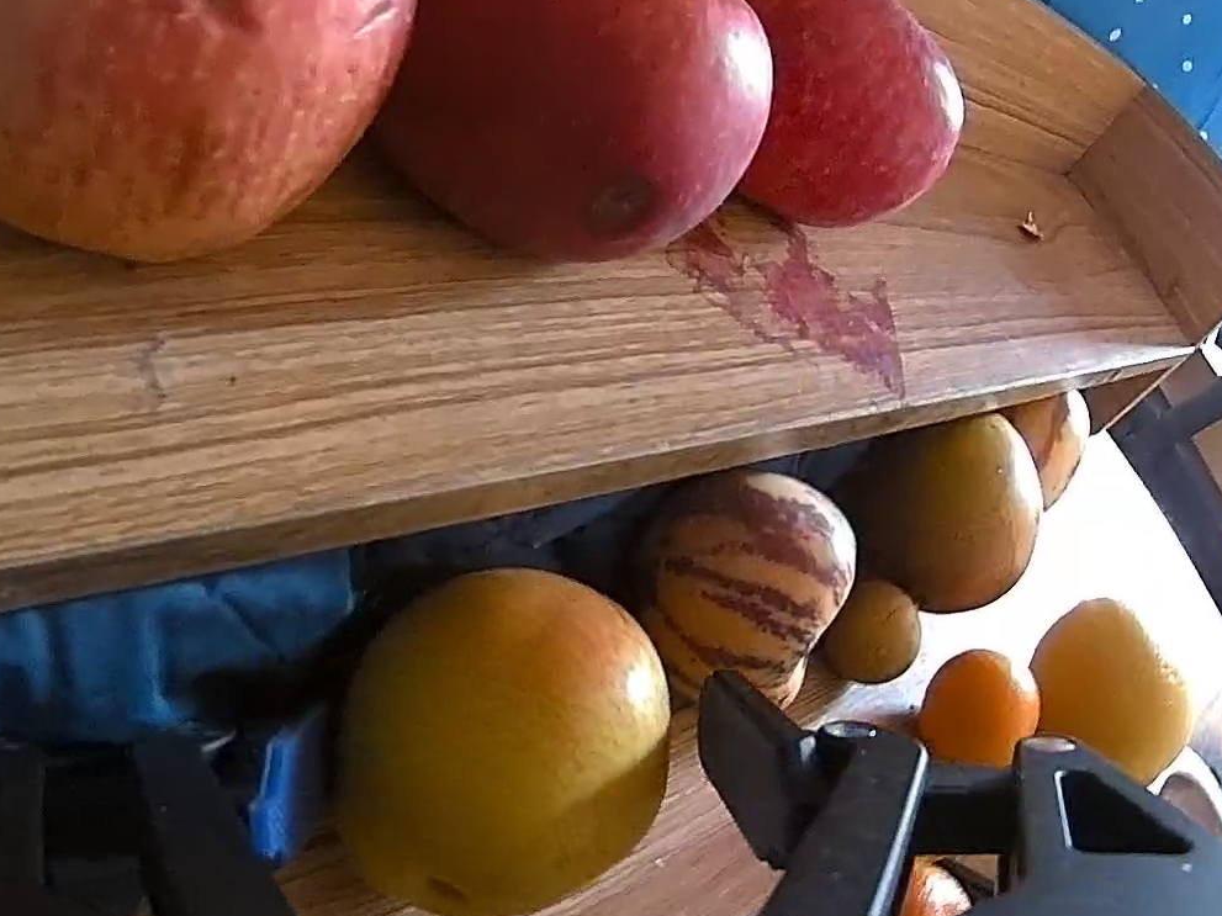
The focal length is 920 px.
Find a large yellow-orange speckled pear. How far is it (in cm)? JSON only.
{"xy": [504, 718], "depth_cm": 11.4}
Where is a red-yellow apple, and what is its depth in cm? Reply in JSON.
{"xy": [168, 5], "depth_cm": 8.2}
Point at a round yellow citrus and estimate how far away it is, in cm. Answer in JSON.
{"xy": [1107, 683], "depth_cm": 21.2}
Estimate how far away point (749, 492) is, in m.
0.178
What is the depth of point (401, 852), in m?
0.114
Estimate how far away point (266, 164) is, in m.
0.100
